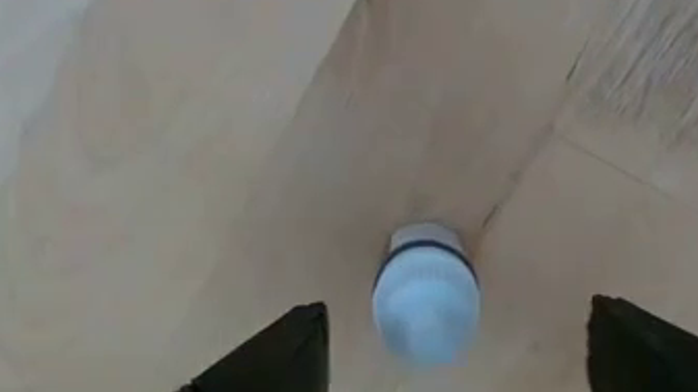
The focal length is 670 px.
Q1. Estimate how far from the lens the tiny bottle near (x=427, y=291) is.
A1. around 10.1 cm

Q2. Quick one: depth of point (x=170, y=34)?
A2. around 13.6 cm

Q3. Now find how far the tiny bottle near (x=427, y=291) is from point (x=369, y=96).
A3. around 4.8 cm

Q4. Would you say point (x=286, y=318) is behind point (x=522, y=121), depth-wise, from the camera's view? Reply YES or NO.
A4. NO

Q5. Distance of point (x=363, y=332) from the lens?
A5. around 14.0 cm

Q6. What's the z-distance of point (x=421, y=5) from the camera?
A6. around 13.1 cm

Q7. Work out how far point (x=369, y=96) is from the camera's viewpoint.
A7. around 13.4 cm

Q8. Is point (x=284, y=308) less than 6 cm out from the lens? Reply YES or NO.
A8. NO

